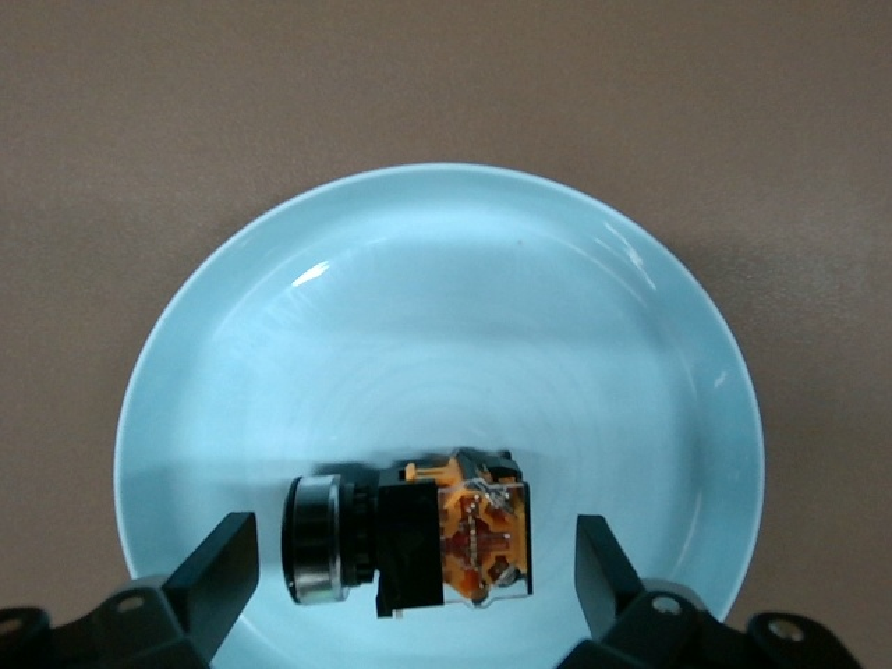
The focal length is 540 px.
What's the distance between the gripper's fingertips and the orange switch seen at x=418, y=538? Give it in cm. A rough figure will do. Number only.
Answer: 2
